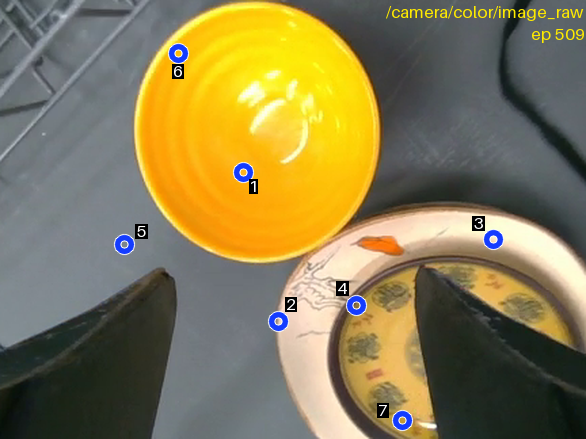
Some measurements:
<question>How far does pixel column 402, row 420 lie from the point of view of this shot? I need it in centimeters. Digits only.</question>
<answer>35.1</answer>
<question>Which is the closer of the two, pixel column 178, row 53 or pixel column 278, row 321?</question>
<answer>pixel column 178, row 53</answer>
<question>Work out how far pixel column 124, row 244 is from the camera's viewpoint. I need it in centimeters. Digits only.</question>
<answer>39.5</answer>
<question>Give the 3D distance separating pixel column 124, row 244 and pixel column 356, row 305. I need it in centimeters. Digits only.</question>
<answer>18.0</answer>
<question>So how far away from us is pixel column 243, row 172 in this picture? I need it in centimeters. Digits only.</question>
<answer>29.9</answer>
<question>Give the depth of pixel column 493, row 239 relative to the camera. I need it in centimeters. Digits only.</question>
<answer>29.2</answer>
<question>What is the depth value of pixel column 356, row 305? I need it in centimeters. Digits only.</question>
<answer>32.5</answer>
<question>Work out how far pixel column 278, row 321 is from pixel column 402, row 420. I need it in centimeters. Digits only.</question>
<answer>10.7</answer>
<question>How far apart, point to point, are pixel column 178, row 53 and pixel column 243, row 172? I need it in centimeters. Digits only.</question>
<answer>7.2</answer>
